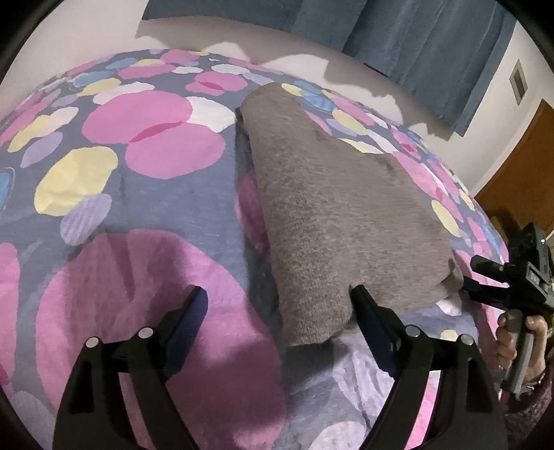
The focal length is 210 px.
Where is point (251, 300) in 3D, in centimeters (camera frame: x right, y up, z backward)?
(-1.5, -4.0, -11.9)

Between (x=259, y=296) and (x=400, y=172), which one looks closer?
(x=259, y=296)

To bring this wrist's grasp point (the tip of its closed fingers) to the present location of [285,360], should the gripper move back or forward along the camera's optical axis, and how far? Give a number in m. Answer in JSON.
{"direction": "back", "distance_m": 0.030}

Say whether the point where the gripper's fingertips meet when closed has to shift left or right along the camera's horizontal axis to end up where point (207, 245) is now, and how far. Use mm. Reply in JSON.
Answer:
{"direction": "left", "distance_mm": 45}

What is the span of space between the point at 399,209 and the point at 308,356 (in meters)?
0.17

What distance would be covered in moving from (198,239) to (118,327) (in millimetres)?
77

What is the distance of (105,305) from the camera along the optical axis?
0.08 meters

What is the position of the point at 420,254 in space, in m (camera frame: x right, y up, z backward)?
(0.129, -0.020, -0.158)

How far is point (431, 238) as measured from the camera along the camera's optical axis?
0.589 ft

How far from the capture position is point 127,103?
0.21 meters

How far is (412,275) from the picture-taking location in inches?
5.43

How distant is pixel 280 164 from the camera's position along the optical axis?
0.14m

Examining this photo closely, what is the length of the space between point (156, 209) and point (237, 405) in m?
0.14

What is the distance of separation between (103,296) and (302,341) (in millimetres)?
108

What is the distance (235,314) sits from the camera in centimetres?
11.0

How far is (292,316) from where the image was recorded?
0.09 metres

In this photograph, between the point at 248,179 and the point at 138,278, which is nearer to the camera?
the point at 138,278

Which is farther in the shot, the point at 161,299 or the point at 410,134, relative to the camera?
the point at 410,134

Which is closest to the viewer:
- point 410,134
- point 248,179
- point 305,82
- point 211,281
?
point 211,281

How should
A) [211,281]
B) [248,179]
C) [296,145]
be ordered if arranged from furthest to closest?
1. [248,179]
2. [296,145]
3. [211,281]

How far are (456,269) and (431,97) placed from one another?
0.90 m

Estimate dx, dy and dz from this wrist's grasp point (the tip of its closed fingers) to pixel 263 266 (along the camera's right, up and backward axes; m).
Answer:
(-0.009, 0.012, -0.007)

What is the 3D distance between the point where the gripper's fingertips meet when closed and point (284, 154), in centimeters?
9.0

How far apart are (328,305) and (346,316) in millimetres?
13

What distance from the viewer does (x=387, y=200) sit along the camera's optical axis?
192 millimetres

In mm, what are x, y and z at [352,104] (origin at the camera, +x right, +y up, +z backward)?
(249, 424, -579)

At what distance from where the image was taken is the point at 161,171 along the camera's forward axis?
0.16 m
